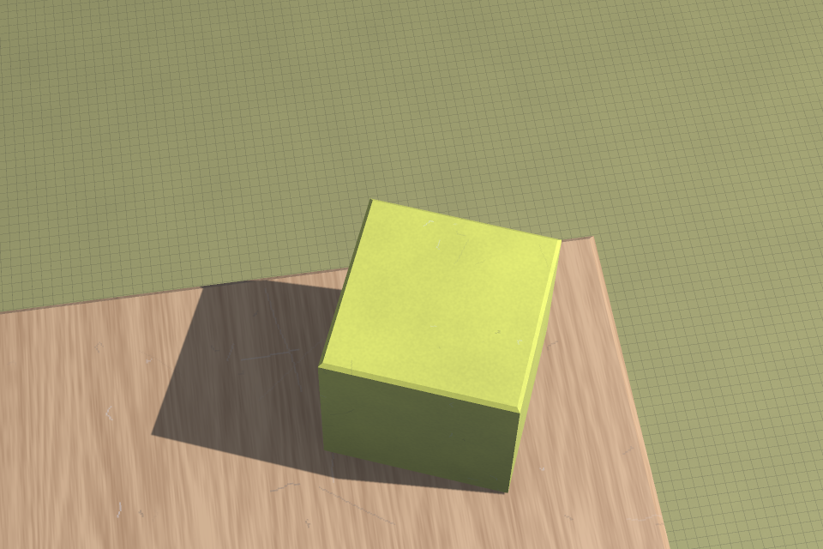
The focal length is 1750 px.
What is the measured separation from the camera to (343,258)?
1477 millimetres

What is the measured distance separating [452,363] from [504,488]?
53 mm

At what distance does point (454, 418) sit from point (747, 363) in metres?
1.02

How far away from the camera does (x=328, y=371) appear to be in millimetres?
444

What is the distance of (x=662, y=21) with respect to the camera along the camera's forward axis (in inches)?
63.33

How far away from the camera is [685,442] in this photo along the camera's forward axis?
1.40 meters

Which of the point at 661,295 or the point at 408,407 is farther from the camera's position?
the point at 661,295

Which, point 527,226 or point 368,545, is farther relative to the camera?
point 527,226

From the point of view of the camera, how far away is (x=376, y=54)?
158.6cm

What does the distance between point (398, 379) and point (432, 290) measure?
2.7 centimetres

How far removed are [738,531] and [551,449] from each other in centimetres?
90.7

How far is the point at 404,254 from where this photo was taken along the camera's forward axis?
459 mm

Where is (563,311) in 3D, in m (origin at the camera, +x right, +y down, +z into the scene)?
(0.044, 0.011, 0.511)

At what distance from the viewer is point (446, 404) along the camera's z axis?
44.3cm

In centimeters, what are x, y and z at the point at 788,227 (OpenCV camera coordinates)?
(32.3, -4.0, 149.8)

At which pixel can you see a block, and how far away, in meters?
[436, 344], 0.446 meters

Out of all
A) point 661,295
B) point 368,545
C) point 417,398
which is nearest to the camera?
point 417,398

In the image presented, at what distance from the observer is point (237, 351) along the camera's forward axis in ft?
1.65
